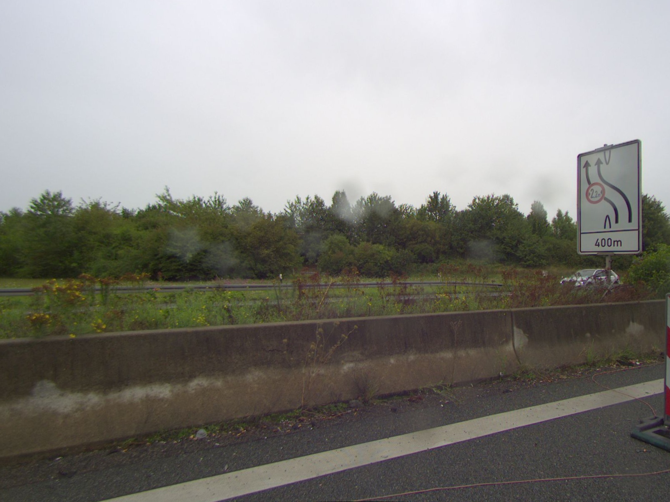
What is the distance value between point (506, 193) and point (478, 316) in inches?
2639

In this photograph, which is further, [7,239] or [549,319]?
[7,239]

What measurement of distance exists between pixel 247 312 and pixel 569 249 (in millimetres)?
6934

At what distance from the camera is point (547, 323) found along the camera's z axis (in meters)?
5.48

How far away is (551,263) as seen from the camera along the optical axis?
189ft

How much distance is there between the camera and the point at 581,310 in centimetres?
582

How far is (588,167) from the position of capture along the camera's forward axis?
7.98 m

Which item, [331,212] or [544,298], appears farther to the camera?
[331,212]

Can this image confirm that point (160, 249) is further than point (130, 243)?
No

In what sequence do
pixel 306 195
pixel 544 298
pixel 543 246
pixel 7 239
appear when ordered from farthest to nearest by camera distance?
1. pixel 306 195
2. pixel 543 246
3. pixel 7 239
4. pixel 544 298

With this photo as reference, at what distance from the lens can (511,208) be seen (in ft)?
207

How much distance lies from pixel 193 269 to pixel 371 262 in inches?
642

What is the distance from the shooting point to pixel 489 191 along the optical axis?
6510 cm

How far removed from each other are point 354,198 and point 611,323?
60.9 m

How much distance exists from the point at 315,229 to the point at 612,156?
194 feet

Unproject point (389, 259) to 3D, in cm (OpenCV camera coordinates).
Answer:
(558, 81, 4153)

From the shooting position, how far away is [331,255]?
4175cm

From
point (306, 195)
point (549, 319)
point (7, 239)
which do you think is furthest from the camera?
point (306, 195)

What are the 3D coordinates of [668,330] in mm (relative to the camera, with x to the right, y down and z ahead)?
(2894, 662, 3387)

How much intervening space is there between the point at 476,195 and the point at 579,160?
2342 inches

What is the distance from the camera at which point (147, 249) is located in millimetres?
32549

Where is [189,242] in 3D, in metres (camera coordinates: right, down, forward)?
(-11.26, -0.66, 32.85)

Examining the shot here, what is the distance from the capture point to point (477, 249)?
6132cm
